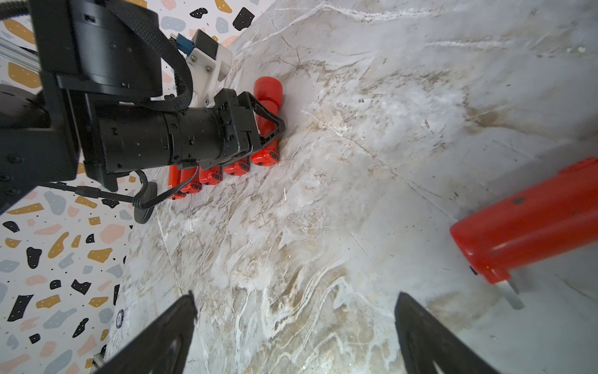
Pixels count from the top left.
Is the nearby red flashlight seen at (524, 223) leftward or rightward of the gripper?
right
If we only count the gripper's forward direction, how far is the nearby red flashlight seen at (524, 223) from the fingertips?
37 mm
